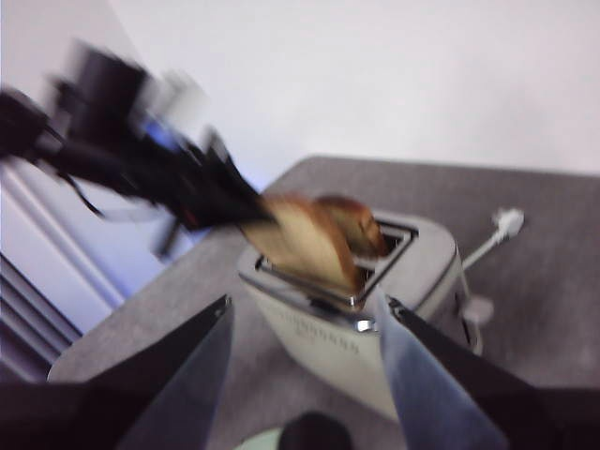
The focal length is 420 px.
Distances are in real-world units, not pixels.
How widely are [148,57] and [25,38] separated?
346mm

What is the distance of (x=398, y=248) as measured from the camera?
426mm

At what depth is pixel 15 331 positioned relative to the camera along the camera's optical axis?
1.272 metres

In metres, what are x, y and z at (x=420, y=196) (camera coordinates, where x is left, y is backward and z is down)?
(-0.217, -0.812, -0.053)

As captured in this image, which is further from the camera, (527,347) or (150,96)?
(527,347)

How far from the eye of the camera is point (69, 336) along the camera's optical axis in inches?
54.75

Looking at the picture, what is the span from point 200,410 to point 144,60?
153.8 cm

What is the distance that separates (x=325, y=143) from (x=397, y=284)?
2.445 feet

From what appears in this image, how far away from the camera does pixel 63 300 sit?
1.356 metres

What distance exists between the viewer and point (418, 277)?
38.5 cm

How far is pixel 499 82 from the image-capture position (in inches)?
27.63

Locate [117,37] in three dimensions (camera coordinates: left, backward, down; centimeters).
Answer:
(59.0, -132.0, -58.1)

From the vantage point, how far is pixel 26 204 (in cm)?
123.4

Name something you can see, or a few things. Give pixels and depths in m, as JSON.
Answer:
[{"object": "toaster", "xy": [366, 308], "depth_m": 0.378}]

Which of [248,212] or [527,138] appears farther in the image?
[527,138]

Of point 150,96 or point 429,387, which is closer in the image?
point 429,387

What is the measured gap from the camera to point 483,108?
0.749 meters

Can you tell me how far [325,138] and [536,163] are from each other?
49.5 centimetres
